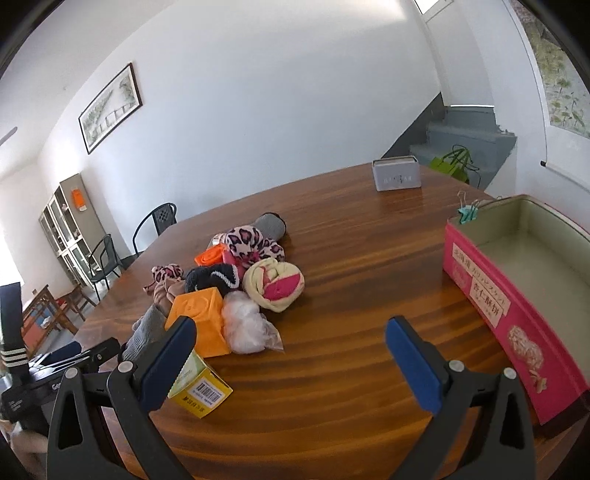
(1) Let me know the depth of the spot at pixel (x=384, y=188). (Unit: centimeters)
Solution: Roughly 46 cm
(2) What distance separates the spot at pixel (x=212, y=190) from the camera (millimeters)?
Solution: Roughly 2047 mm
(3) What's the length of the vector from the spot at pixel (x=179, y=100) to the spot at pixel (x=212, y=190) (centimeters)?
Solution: Roughly 99 cm
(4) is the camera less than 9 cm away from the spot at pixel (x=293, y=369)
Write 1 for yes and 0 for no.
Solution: 0
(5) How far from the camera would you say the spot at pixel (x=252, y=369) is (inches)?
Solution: Roughly 7 in
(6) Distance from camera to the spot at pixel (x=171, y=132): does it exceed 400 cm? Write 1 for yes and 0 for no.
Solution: 0
